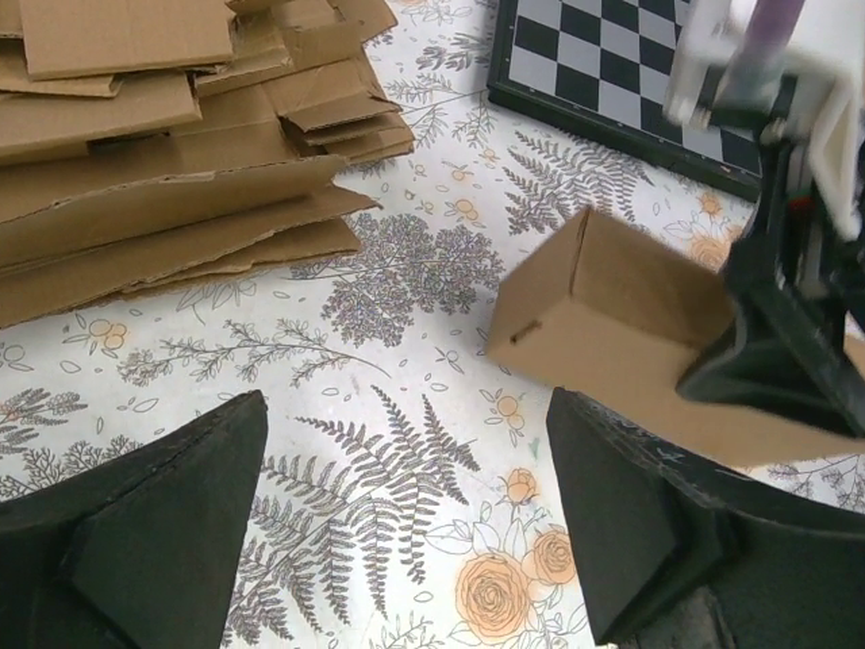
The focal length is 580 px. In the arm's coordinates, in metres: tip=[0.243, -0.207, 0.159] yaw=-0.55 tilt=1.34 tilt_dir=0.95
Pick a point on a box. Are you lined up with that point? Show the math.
Box: at (611, 311)
Spot straight below the gripper: (316, 499)
Offset right in the picture ≈ 0.102 m
Offset up in the picture ≈ 0.066 m
Picture right, in the arm's axes = (cos(yaw), sin(yaw)) = (cos(-0.55), sin(-0.55)) = (0.853, -0.523)
Picture up, in the arm's axes = (-sin(yaw), cos(yaw)) = (0.523, 0.853)
Move = offset right × picture right + offset up × picture up = 0.102 × (0.853, -0.523) + 0.066 × (0.523, 0.853) = (0.122, 0.003) m
Target = tip + move = (0.243, -0.207) + (0.122, 0.003) = (0.365, -0.204) m
Distance to move = √(0.122² + 0.003²) = 0.122 m
Lined up (within 0.02 m)? 0.122 ≥ 0.02, so no
